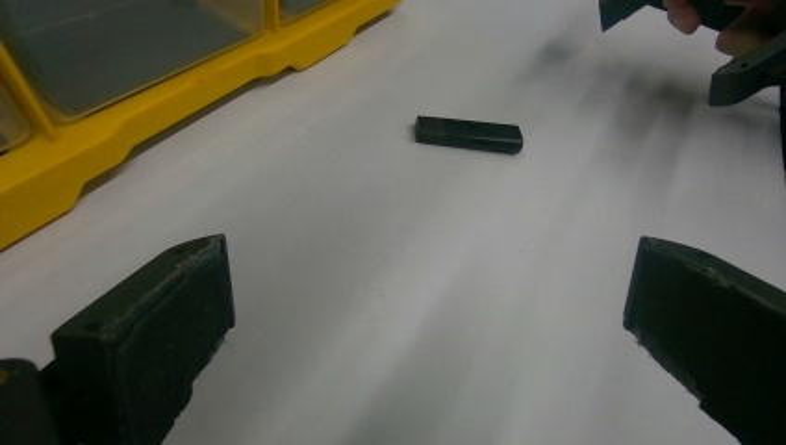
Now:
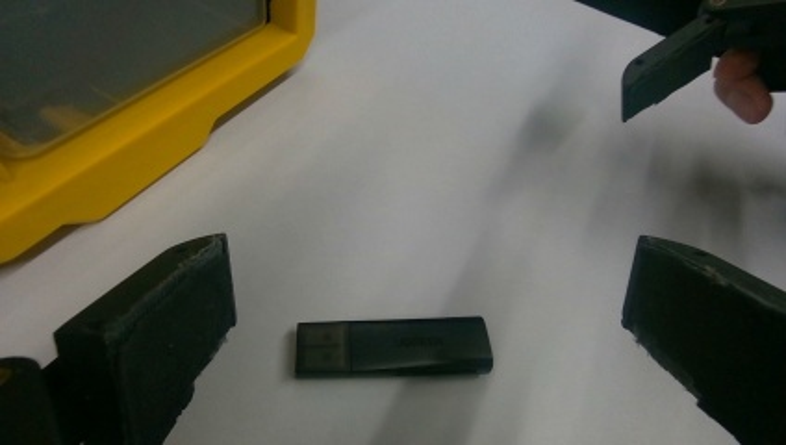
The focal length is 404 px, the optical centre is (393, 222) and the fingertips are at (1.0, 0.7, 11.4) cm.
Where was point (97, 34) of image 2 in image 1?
out of view
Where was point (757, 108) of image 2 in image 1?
[689, 23]
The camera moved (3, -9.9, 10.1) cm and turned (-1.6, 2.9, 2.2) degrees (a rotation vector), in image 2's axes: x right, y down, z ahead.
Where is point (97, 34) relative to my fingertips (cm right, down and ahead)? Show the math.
Same point in image 1: out of view, so can't triangulate
Depth by eye: about 12.0 cm
Right of the camera: about -8.9 cm
Down from the camera: about -5.7 cm
From the fingertips = (right, down, depth) - fingertips = (-8.9, -5.7, 12.0) - (1.0, 0.7, 11.4) = (-9.9, -6.4, 0.6) cm
Would the fingertips close on that exact spot? no
